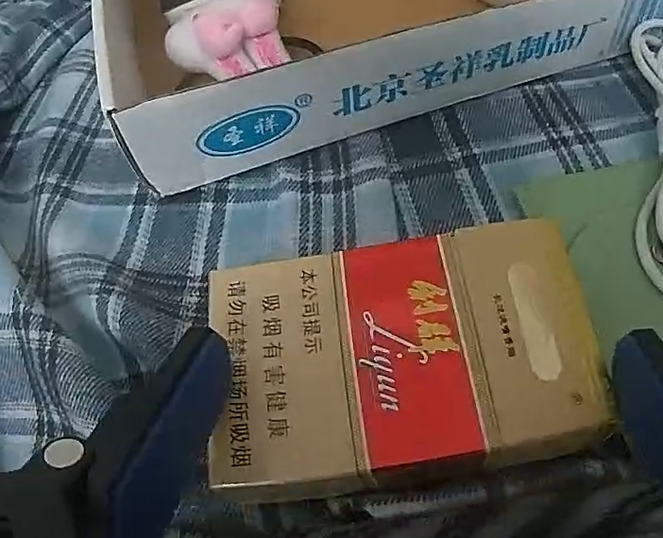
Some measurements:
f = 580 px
Q1. I need the depth offset of the pink plush seen at (229, 34) relative to the spot at pixel (59, 334), please. Give it in millimeters. Roughly is fine.
A1. approximately 37 millimetres

Q2. closest to cam between the spot at pixel (219, 14) and the spot at pixel (489, 493)?
A2. the spot at pixel (489, 493)

Q3. how much deeper in the frame is the spot at pixel (400, 174) than the spot at pixel (594, 402)
Give it in millimeters. Roughly is fine.
A3. approximately 80 millimetres

